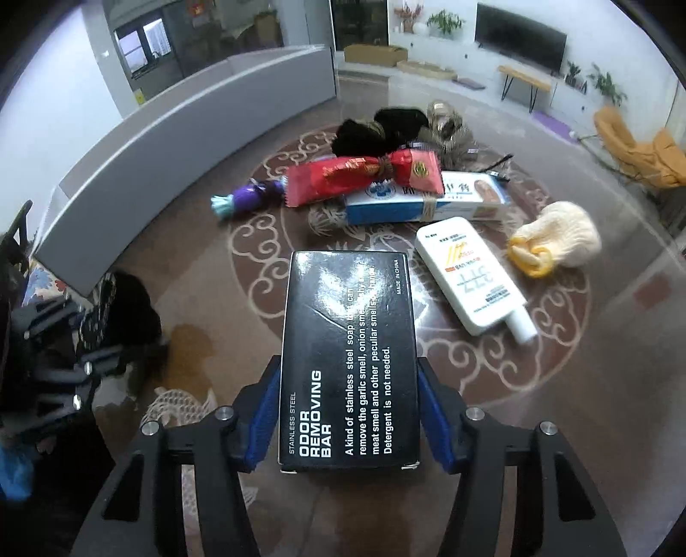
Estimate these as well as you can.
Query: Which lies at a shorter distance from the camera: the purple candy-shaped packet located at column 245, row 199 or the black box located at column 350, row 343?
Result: The black box
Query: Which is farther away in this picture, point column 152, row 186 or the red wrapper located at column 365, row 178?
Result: Point column 152, row 186
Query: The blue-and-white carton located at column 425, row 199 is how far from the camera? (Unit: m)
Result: 0.184 metres
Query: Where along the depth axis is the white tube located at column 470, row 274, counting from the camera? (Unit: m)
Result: 0.161 metres
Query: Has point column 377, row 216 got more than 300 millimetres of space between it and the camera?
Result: Nope
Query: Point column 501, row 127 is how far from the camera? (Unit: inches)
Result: 11.8 inches
